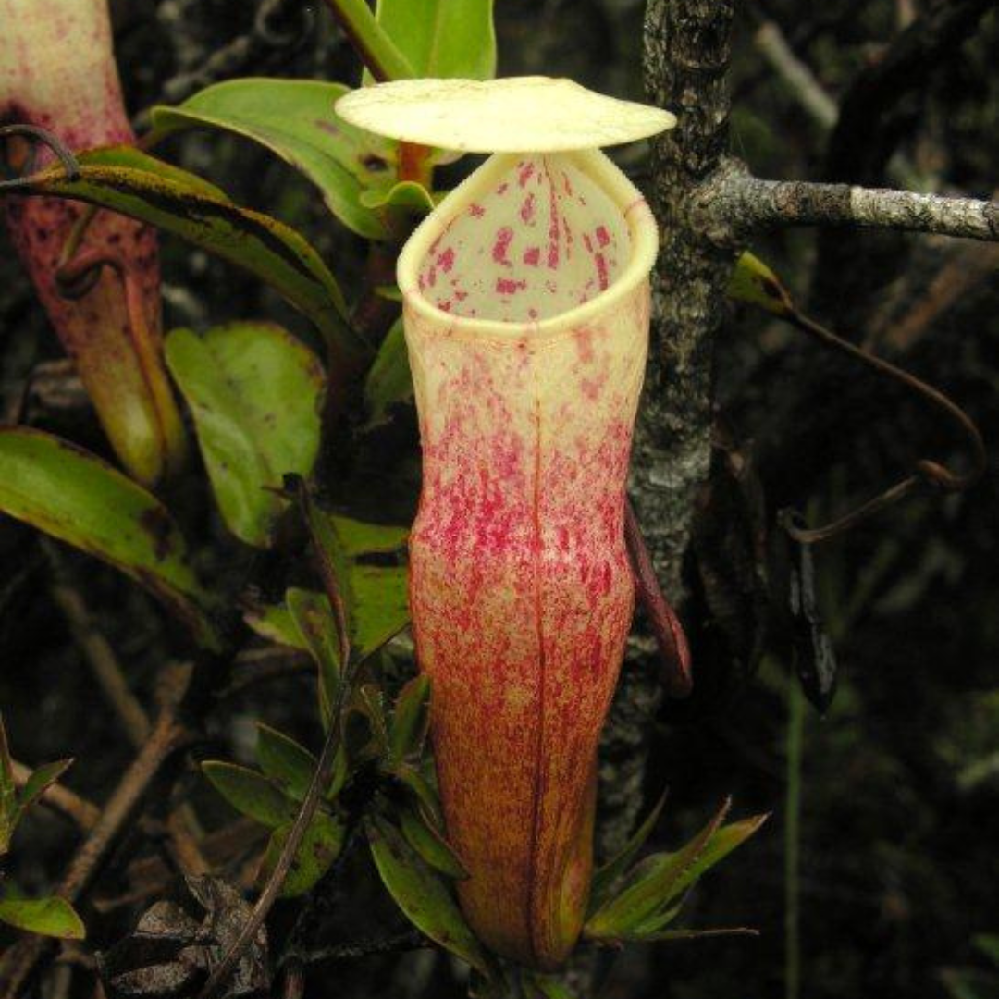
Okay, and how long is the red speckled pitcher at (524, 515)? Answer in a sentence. I'd put the red speckled pitcher at (524, 515) at 144 mm.
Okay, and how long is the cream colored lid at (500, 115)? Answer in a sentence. I'd put the cream colored lid at (500, 115) at 56 mm.
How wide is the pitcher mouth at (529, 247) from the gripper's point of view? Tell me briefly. Somewhere near 48 mm.
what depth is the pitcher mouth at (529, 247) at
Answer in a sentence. The pitcher mouth at (529, 247) sits about 377 mm away.
